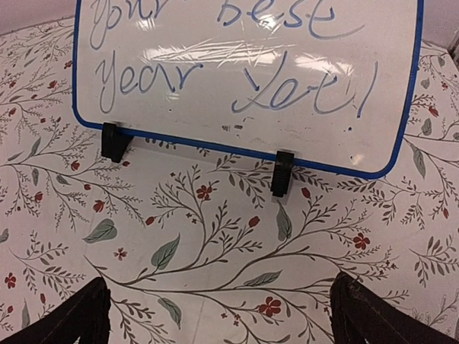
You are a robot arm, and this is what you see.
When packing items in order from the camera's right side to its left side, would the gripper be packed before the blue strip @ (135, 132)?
yes
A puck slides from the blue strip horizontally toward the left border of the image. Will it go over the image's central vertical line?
no
